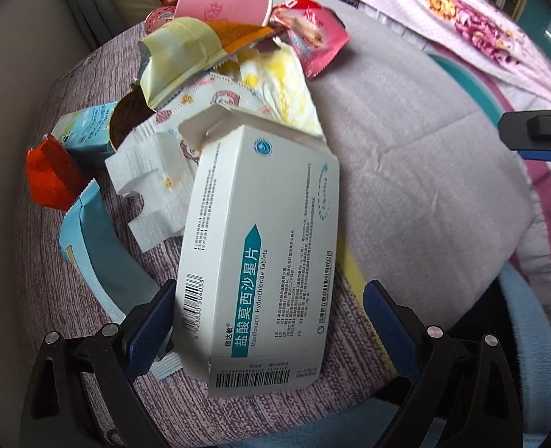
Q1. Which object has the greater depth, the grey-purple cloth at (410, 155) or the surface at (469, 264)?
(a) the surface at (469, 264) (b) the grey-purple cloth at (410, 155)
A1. (b) the grey-purple cloth at (410, 155)

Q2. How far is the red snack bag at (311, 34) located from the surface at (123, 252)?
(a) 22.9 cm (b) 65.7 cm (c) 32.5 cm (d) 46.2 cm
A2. (a) 22.9 cm

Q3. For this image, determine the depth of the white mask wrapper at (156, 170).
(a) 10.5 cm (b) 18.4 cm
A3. (a) 10.5 cm

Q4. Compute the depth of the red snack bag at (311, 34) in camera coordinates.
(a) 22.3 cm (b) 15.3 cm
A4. (b) 15.3 cm

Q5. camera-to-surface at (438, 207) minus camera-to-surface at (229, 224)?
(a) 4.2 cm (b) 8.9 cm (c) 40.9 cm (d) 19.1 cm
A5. (a) 4.2 cm

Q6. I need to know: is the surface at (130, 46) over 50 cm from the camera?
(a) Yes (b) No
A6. (b) No

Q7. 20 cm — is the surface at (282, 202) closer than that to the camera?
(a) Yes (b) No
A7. (a) Yes

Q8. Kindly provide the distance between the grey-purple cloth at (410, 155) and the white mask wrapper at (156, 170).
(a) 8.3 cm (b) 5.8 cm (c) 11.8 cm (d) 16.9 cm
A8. (d) 16.9 cm

